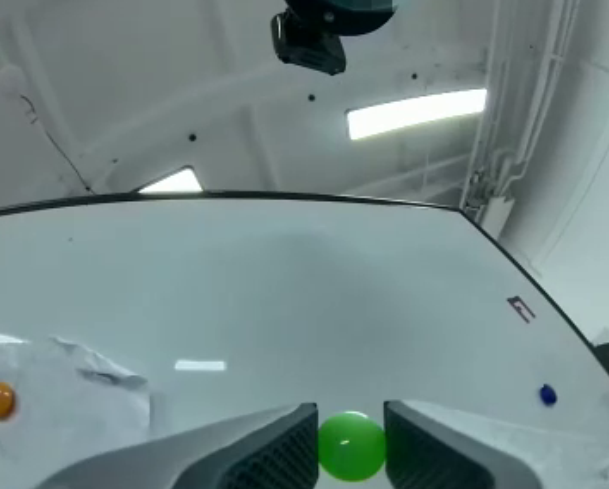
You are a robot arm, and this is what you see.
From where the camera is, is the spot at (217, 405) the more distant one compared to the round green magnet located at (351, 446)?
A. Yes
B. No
A. Yes
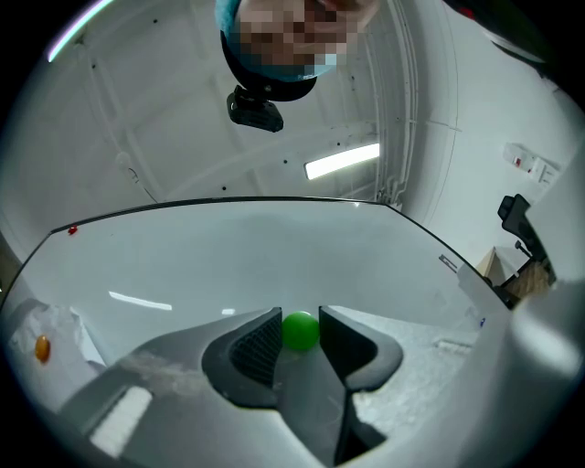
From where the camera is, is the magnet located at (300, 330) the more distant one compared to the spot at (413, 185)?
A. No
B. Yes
A. No
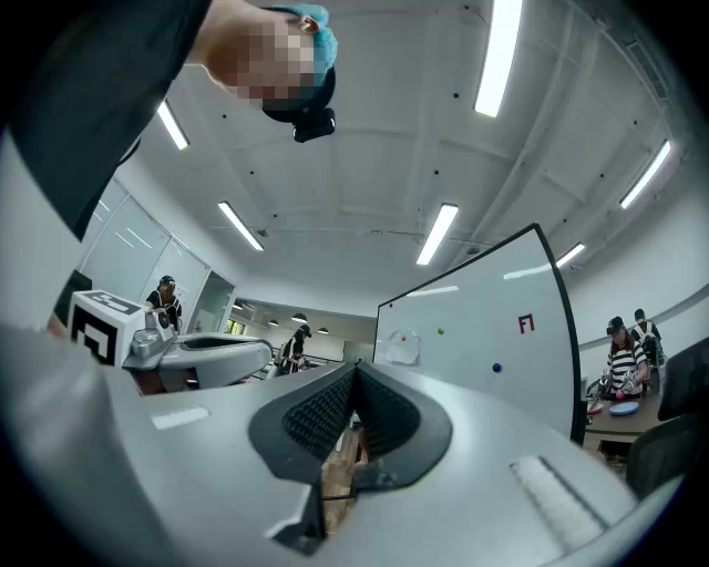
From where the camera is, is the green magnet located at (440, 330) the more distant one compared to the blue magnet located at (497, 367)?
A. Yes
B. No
A. Yes
